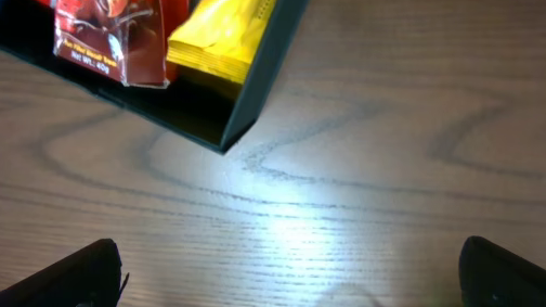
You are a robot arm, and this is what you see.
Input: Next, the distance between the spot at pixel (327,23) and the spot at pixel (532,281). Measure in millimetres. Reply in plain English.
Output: A string stretched from the spot at pixel (327,23) to the spot at pixel (532,281) would measure 208 millimetres.
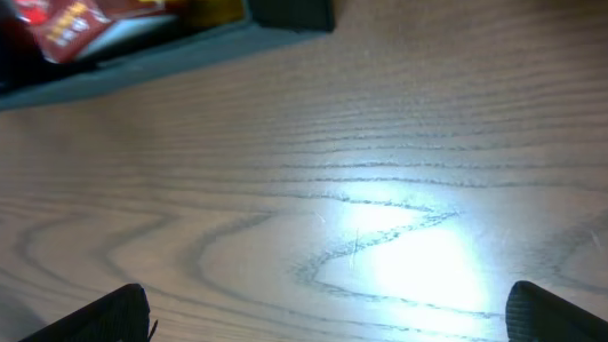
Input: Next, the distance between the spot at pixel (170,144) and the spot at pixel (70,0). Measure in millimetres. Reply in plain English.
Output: A string stretched from the spot at pixel (170,144) to the spot at pixel (70,0) would measure 116 millimetres.
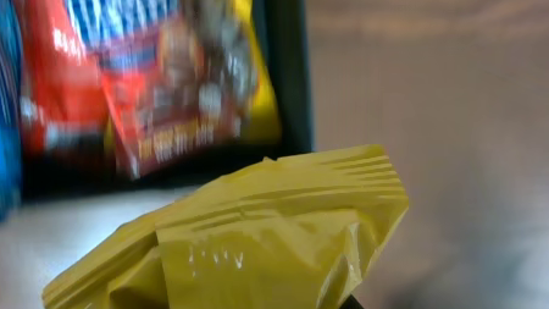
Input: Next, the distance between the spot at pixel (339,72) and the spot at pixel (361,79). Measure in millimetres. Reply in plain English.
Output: A string stretched from the spot at pixel (339,72) to the spot at pixel (361,79) would measure 18 millimetres.
